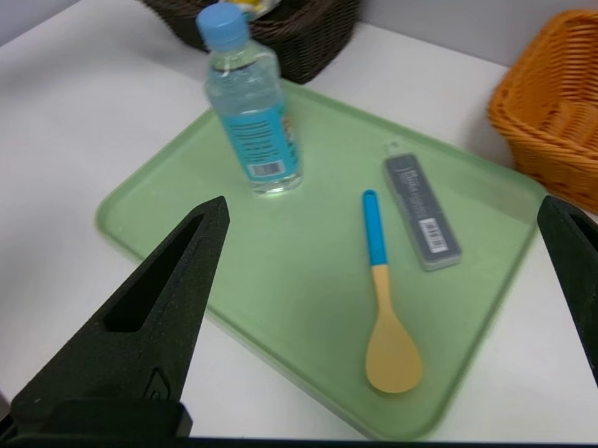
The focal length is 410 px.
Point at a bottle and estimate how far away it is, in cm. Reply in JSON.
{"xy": [242, 81], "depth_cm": 30.6}
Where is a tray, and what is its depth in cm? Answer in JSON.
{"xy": [292, 294], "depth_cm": 34.8}
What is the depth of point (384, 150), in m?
0.429
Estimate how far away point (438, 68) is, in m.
0.500
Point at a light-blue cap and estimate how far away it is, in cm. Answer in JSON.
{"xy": [220, 19], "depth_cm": 27.9}
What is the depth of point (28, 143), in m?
0.492
